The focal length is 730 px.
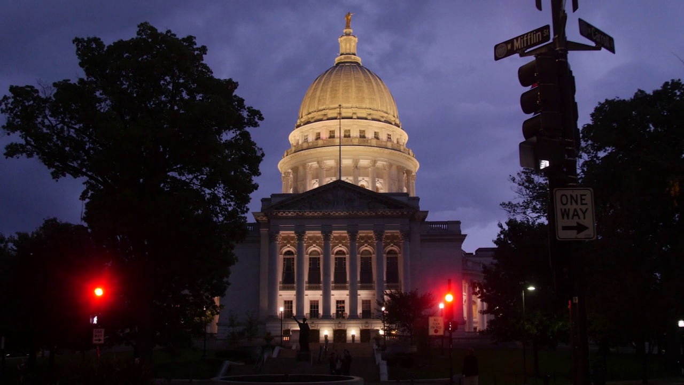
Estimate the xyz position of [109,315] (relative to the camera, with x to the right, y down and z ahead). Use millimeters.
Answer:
(-11098, 5874, 34938)

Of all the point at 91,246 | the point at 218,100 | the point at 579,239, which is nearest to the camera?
the point at 579,239

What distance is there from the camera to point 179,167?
3394 cm

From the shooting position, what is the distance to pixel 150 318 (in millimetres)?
34000

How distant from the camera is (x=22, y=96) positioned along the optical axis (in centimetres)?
3309

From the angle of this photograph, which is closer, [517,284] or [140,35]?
[140,35]

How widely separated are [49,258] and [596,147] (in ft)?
121

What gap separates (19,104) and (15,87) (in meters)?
0.75

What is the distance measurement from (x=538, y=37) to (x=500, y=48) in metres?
0.55

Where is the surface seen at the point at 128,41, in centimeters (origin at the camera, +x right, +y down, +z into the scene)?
(-979, -692, 3359)

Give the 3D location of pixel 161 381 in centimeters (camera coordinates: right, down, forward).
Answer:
(-984, 1031, 3997)

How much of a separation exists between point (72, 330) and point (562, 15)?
4325cm

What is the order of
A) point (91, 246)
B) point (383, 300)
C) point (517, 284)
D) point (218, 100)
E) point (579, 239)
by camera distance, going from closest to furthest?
point (579, 239), point (218, 100), point (91, 246), point (517, 284), point (383, 300)

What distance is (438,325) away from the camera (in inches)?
1182

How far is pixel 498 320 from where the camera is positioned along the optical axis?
50.4 m

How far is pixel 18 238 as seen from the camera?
5681 centimetres

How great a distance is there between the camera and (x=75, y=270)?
147 feet

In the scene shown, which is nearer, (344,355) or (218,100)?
(218,100)

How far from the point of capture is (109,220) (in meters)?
31.5

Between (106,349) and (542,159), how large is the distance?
70.0 m

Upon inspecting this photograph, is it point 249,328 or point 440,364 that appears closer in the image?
point 440,364

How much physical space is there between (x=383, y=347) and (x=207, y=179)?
117 ft

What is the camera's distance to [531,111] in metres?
9.71
